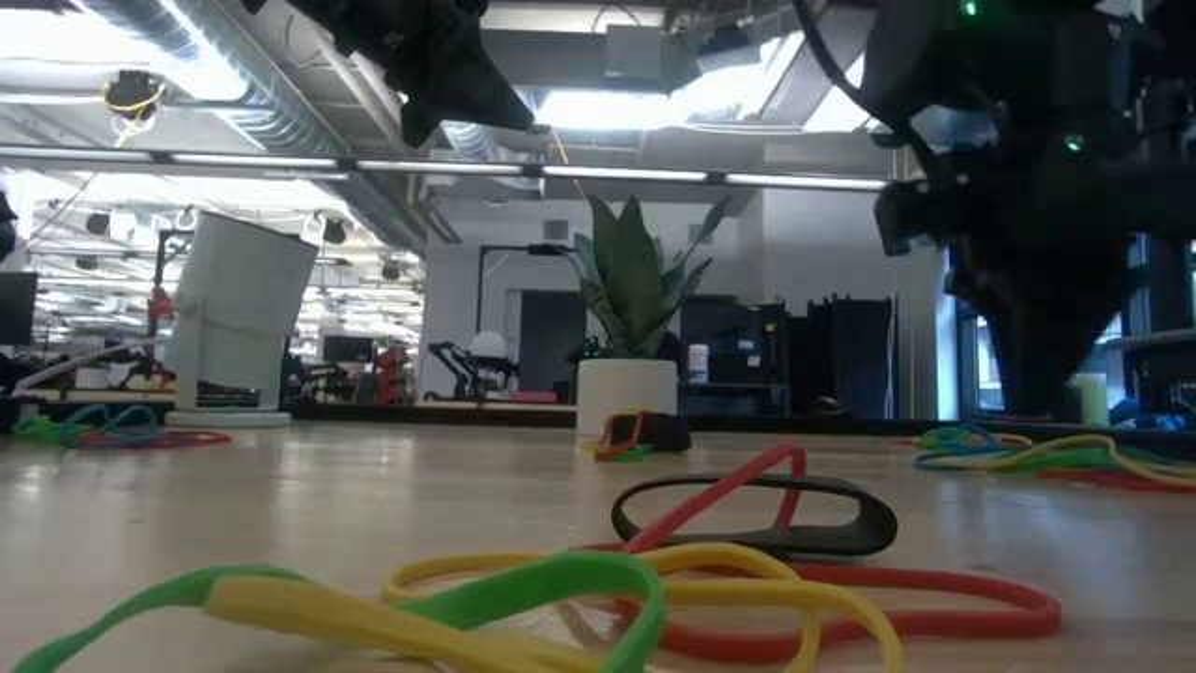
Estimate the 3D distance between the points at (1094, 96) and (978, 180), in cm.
6.4
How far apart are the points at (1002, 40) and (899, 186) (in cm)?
7.7
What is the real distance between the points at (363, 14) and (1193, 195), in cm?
45.1
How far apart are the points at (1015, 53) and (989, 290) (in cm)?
12.4
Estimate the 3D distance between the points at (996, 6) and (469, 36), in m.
0.31
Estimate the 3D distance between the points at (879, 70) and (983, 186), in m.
0.08
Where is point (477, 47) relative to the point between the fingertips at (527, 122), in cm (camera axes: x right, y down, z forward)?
-3.3, -4.4, -2.3
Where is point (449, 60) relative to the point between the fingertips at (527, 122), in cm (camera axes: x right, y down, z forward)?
-5.0, -3.2, -3.1
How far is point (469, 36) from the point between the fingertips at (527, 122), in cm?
6.8
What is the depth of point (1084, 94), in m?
0.30
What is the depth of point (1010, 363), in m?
0.34
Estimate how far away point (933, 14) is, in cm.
28.4
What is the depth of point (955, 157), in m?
0.30
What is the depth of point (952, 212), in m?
0.32
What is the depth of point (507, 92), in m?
0.44
